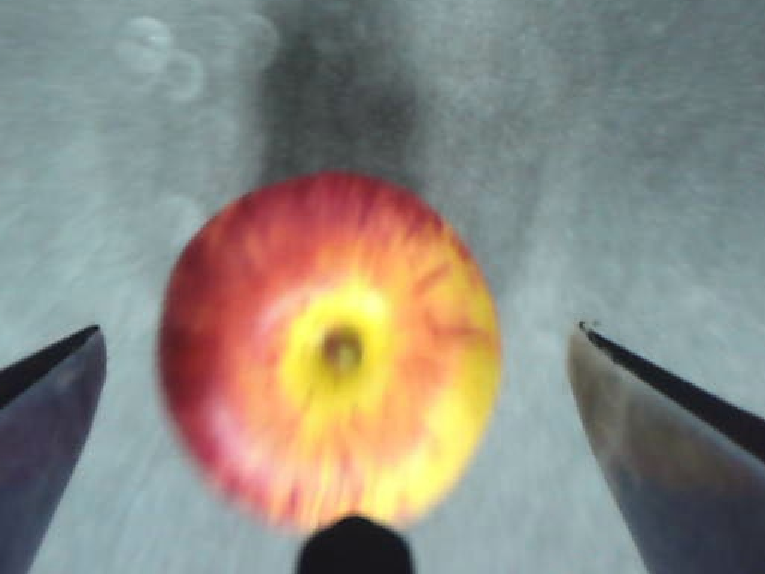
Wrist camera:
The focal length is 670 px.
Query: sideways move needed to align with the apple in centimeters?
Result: left: 0.3
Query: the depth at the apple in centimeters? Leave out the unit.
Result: 13.1
